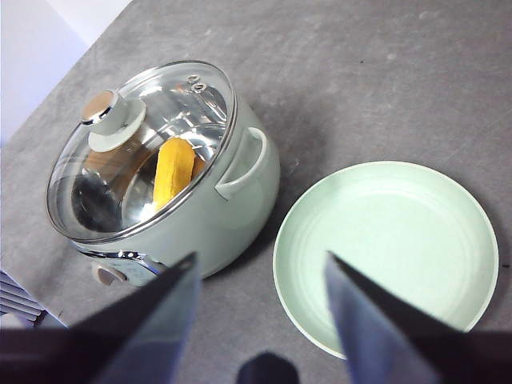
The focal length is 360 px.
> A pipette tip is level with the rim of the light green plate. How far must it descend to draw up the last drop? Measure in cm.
2.1 cm
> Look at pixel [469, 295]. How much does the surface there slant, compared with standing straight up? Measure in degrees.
48 deg
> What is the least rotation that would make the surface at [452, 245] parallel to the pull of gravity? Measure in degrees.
83 deg
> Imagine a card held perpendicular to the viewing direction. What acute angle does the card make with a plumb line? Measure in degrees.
48 deg
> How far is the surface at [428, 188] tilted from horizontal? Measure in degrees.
41 deg
